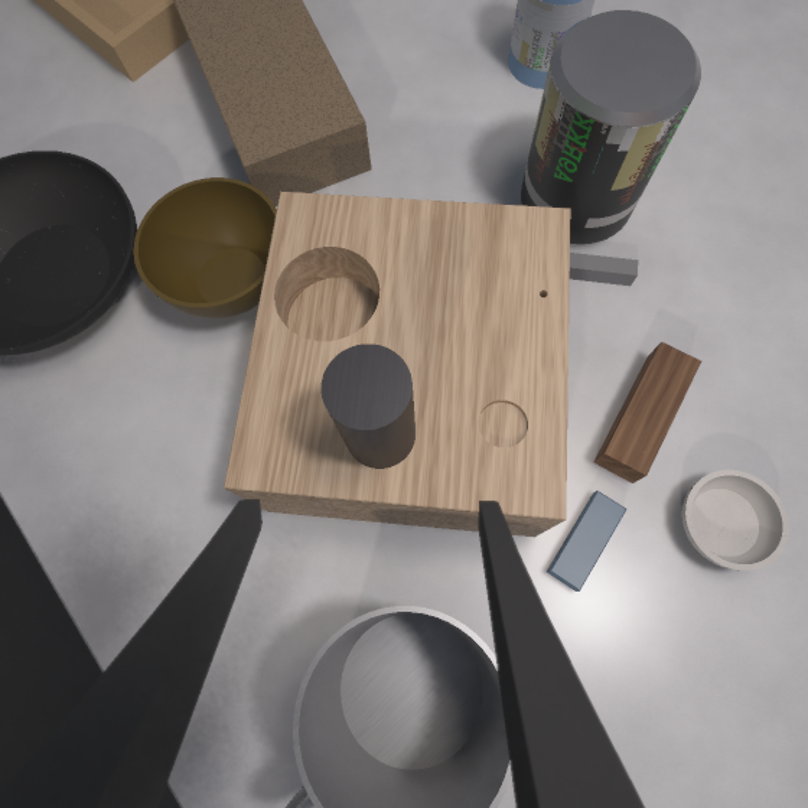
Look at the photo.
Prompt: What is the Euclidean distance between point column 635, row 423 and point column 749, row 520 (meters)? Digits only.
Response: 0.082

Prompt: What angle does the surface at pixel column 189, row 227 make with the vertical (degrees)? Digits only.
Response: 26

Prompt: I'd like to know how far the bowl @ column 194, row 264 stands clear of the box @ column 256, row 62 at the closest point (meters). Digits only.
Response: 0.010

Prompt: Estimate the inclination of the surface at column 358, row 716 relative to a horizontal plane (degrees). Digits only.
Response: 0

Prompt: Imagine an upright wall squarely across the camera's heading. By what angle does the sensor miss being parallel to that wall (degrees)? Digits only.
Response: 72

